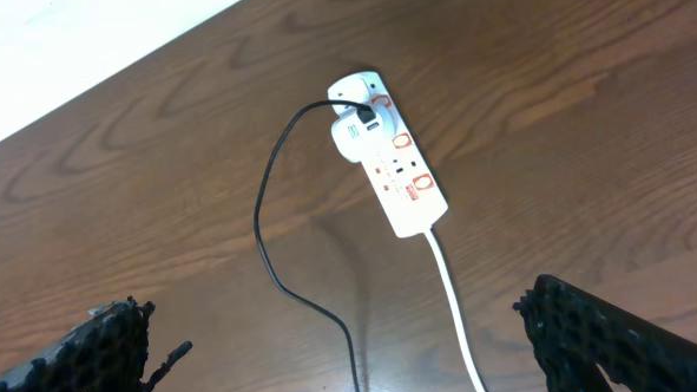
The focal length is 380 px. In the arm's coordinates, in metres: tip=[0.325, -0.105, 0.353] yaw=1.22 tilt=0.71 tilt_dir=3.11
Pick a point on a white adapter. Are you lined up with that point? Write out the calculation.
White adapter: at (374, 139)
Going straight down, the gripper lands at: (403, 284)
Gap right in the image ~ -0.023 m
Gap up in the image ~ 0.156 m
Image right, in the arm's axes = (cos(yaw), sin(yaw)) = (cos(1.22), sin(1.22)) = (0.344, 0.939)
Image up, in the arm's axes = (-sin(yaw), cos(yaw)) = (-0.939, 0.344)
Move = gap right * image right + gap up * image up = -0.023 * (0.344, 0.939) + 0.156 * (-0.939, 0.344) = (-0.154, 0.032) m
New position = tip + move = (0.325, -0.105) + (-0.154, 0.032) = (0.171, -0.073) m
Distance to move = sqrt((-0.154)**2 + 0.032**2) = 0.157 m
Lined up (within 0.02 m)? 0.157 >= 0.02, so no
